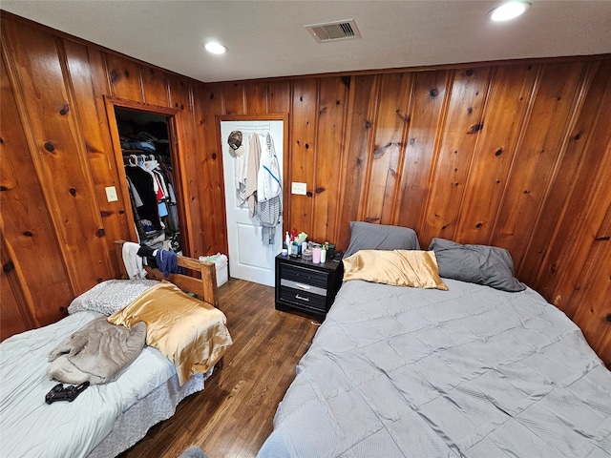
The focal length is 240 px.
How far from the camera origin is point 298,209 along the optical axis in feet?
8.80

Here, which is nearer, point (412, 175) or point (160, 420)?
point (160, 420)

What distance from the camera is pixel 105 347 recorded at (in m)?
1.34

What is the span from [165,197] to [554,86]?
3.76 meters

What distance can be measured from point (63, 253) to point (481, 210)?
3299mm

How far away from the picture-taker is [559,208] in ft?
6.33

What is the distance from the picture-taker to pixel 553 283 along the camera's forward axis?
188 centimetres

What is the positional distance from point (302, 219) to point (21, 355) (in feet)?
7.24

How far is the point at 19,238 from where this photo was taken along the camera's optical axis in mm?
1479

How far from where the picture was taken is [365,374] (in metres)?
1.08

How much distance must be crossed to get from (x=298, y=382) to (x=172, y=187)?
2.79 m

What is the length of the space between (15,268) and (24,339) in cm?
43

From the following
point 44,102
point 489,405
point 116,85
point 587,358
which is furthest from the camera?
point 116,85

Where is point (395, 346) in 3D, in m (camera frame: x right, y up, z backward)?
(0.47, -0.62, -1.25)

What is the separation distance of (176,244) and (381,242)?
250 cm

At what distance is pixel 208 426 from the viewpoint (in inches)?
58.5

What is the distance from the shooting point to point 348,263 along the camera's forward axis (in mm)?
2102

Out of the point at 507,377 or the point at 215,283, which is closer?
the point at 507,377

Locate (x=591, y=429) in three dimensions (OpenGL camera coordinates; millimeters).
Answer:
(1076, -757, -900)

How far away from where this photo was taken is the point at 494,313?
156 cm

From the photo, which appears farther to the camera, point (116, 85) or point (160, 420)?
point (116, 85)

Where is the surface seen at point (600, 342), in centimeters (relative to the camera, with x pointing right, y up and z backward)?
(176, -68, -143)

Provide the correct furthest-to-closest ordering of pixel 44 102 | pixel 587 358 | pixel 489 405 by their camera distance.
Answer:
pixel 44 102 → pixel 587 358 → pixel 489 405
